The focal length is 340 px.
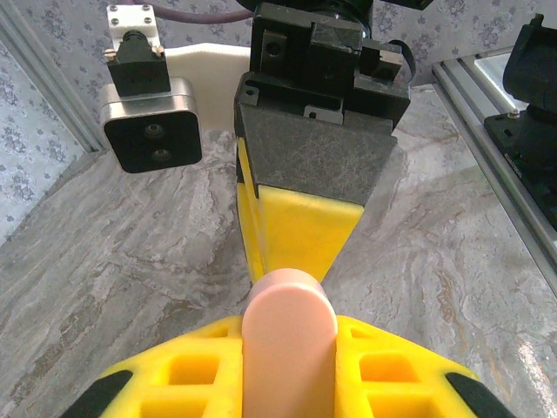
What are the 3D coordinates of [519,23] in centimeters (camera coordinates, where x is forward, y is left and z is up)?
(56.7, -39.7, 31.3)

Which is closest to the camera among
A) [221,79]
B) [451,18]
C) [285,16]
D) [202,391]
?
[202,391]

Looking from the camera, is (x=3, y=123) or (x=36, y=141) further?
(x=36, y=141)

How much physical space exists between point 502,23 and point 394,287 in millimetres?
530

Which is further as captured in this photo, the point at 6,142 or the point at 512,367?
the point at 6,142

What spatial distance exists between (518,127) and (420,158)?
0.13 metres

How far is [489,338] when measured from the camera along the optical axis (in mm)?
270

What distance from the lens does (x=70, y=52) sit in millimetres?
648

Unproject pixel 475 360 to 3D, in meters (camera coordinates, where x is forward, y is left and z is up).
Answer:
(0.261, -0.149, -0.117)

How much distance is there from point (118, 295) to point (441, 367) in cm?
41.5

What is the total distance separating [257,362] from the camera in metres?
0.07

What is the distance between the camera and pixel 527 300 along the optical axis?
0.929ft

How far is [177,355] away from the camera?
68 mm

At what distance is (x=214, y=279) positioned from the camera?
1.263 ft

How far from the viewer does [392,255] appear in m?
0.35

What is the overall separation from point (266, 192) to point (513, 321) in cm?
27.2

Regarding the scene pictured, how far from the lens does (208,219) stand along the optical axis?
46.2cm

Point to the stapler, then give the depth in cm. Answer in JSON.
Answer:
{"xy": [289, 367], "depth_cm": 7.5}
